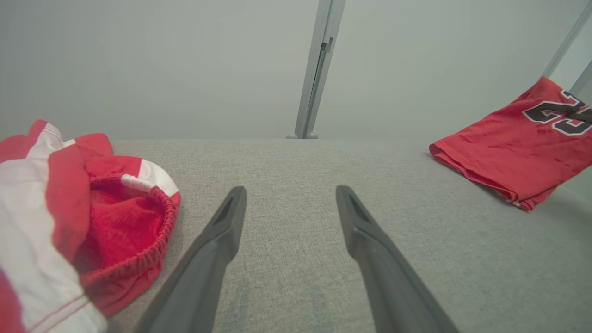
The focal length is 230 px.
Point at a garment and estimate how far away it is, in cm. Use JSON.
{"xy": [523, 149], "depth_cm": 33.6}
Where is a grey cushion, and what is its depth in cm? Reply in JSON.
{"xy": [500, 258], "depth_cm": 20.5}
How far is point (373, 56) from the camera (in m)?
0.65
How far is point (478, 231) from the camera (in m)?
0.23
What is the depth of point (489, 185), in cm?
31.4
